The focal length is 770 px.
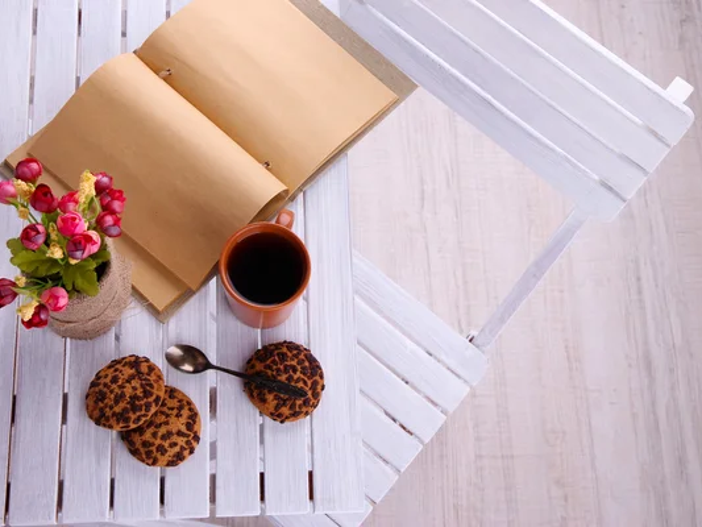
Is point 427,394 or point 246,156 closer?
point 246,156

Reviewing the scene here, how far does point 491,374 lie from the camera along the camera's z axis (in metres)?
1.67

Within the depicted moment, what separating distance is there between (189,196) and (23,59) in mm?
277

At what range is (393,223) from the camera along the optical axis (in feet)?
5.68

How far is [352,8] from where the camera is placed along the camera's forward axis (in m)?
0.97

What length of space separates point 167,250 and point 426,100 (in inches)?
42.1

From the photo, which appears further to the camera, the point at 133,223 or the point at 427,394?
the point at 427,394

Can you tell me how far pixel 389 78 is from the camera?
942 millimetres

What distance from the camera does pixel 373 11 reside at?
99 cm

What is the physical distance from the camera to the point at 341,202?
91cm

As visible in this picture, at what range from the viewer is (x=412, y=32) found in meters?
1.00

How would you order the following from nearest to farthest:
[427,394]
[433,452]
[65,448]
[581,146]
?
1. [65,448]
2. [581,146]
3. [427,394]
4. [433,452]

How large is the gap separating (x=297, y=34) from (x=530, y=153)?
350mm

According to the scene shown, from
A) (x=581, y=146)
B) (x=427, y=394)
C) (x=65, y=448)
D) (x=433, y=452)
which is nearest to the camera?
(x=65, y=448)

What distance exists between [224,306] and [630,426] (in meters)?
1.14

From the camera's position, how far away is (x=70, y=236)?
2.07 feet

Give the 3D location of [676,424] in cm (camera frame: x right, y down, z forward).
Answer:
(71, 35, 168)

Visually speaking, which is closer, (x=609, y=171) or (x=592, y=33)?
(x=609, y=171)

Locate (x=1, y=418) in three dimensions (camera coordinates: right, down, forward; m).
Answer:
(-0.36, 0.16, 0.80)

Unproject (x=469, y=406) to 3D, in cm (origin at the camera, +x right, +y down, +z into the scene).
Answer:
(26, 31, 166)

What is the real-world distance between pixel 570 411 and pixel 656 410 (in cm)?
19

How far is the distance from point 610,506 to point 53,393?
125 centimetres

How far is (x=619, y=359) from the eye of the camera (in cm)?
170
